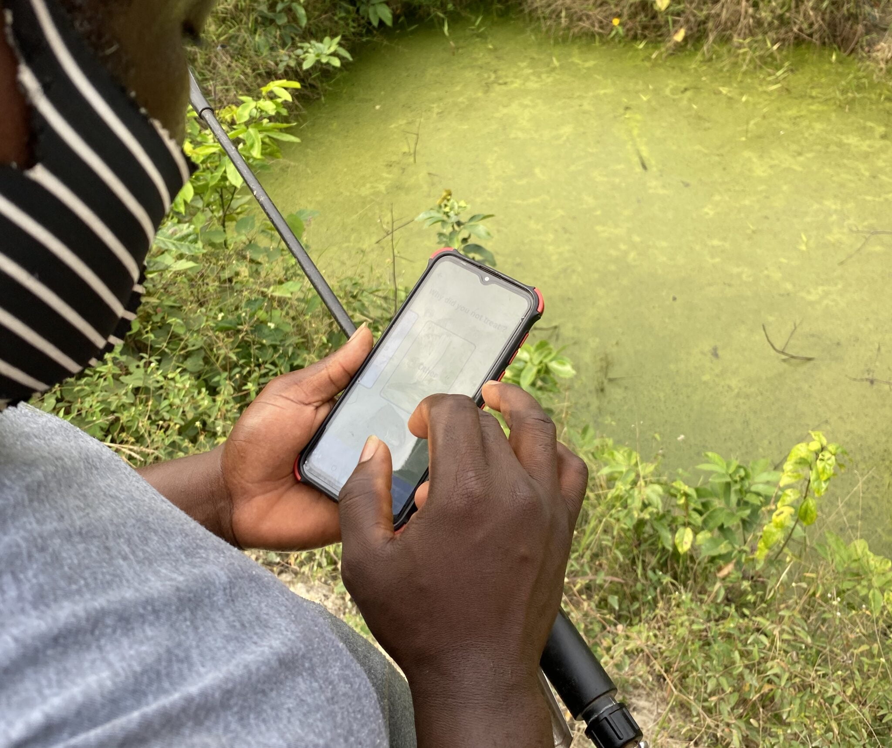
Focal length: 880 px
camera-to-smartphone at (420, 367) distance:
0.46 metres
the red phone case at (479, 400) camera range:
0.44 metres
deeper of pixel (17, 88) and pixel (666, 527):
pixel (666, 527)
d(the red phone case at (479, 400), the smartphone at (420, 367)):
0.04 metres
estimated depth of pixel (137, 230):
0.25 metres
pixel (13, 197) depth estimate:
0.23 metres
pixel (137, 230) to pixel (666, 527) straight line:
0.48 metres
